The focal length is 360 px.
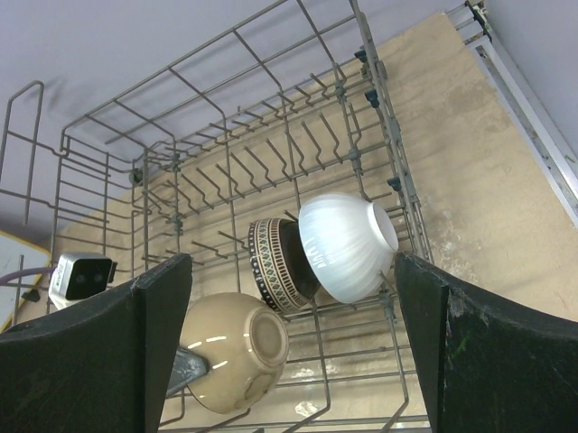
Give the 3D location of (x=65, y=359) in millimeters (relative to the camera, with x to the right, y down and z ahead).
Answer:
(-44, 27, 68)

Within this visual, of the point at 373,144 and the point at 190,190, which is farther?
the point at 190,190

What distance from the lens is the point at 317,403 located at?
0.438 m

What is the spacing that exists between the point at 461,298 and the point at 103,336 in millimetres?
89

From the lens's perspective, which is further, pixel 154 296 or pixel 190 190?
pixel 190 190

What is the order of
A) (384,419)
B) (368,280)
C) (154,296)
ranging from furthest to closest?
(384,419) > (368,280) > (154,296)

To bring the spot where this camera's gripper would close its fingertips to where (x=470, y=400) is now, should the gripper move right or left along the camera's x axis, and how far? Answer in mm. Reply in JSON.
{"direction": "right", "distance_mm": 44}

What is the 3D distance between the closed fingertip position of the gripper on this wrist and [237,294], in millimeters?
204

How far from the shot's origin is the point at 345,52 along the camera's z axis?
1.715 feet

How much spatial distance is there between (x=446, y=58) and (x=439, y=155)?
14.2cm

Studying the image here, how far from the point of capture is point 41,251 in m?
0.735

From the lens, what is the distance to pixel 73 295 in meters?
0.329

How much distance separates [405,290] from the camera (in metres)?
0.135

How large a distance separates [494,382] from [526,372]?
0.012 metres

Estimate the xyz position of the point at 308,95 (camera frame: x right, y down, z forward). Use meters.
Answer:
(0.020, -0.193, 0.541)

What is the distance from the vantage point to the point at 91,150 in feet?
1.973

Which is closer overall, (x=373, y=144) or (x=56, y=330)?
(x=56, y=330)

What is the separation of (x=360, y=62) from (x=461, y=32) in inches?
5.60

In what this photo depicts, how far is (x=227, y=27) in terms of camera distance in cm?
45.6

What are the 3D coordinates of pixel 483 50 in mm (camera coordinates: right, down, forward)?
(254, -230, 472)

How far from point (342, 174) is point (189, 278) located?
1.235 ft

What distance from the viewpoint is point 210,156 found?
61.5cm

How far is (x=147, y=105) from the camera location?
54.0 cm

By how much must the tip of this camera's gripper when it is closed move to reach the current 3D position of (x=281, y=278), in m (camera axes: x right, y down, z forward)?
(-0.012, 0.040, 0.200)

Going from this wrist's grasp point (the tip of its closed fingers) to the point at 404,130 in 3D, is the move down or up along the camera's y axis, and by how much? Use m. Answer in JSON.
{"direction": "up", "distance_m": 0.138}

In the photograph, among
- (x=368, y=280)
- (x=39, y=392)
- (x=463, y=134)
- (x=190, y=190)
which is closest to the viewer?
(x=39, y=392)
